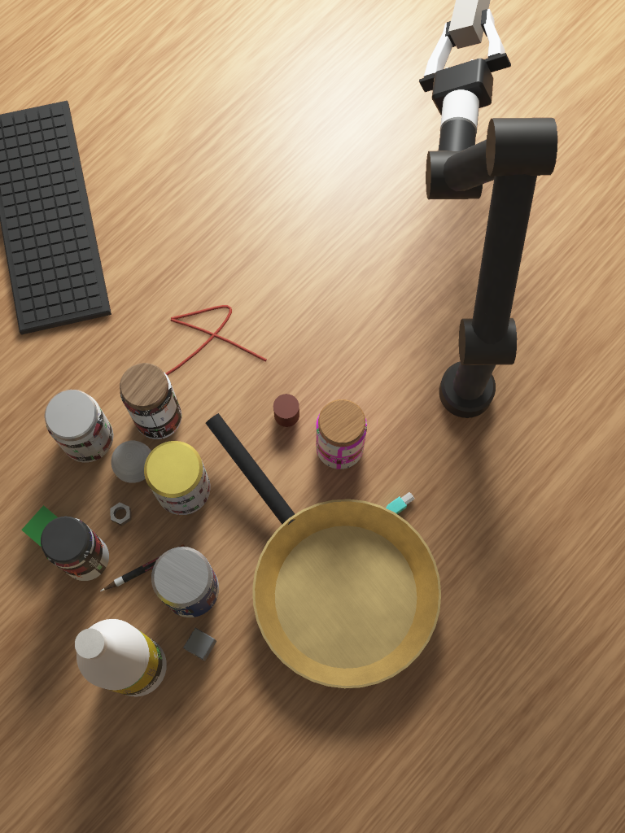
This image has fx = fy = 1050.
Give the depth of the spot at (89, 550) relative to the camera. A rough figure will do. Don't use digits.
Answer: one hundred twenty-eight centimetres
Give the depth of the jar at (74, 548) relative to the camera. A rough figure will do. Don't use digits.
Answer: one hundred twenty-seven centimetres
Give the depth of the spot at (63, 422) relative to the camera. A rough figure will do. Don't use digits.
Answer: one hundred thirty-four centimetres
Give the depth of the cylinder at (286, 410) relative to the camera. A rough figure will do. Don't use digits.
Answer: one hundred forty-two centimetres
Give the depth of the keyboard at (48, 221) relative to the camera. A rough figure will do. Don't use digits.
Answer: one hundred fifty-three centimetres
